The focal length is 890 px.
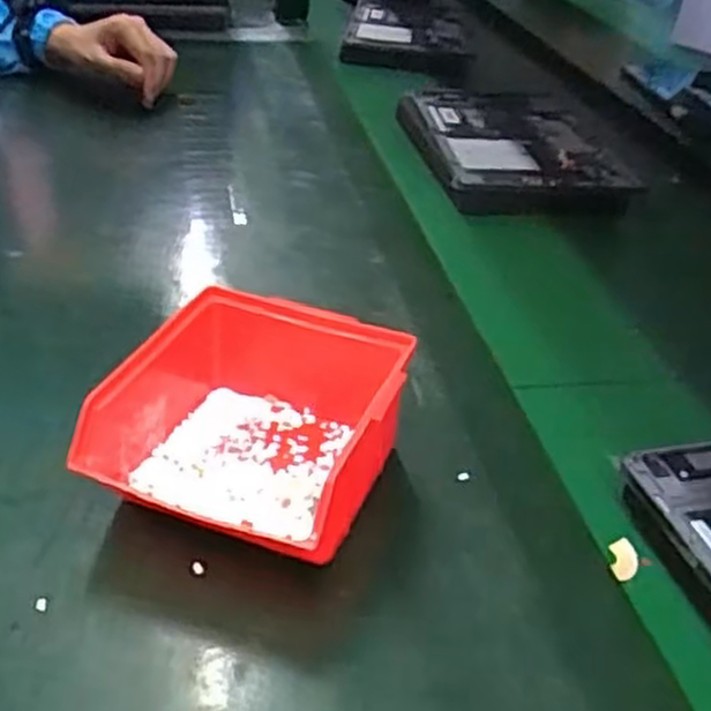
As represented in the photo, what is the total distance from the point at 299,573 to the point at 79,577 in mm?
96

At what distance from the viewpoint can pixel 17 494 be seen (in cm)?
42.7

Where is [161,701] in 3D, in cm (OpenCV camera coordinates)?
(-7.5, 13.3, 34.2)

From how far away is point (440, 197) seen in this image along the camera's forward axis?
75.2cm

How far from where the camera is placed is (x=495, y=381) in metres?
0.549

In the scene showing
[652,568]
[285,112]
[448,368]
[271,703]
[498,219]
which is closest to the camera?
[271,703]

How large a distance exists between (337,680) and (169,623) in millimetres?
75

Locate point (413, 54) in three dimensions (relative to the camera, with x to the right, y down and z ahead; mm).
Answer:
(75, -385, 1127)

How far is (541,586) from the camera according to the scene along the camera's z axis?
405 mm

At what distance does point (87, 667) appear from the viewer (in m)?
0.352

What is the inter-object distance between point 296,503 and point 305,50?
802 millimetres

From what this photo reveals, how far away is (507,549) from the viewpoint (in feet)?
1.390

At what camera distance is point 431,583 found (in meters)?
0.400

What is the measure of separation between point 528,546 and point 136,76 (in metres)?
0.640

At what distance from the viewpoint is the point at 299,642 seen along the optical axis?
369mm

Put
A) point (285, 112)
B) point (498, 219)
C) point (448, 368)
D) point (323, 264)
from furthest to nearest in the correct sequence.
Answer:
point (285, 112)
point (498, 219)
point (323, 264)
point (448, 368)

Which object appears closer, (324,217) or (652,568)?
(652,568)

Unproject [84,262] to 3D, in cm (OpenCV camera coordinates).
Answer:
(-19.7, -6.8, 63.9)

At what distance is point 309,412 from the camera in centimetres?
48.7

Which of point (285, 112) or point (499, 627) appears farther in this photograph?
point (285, 112)

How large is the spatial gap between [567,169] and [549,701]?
21.53 inches

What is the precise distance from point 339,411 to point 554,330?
0.664 feet
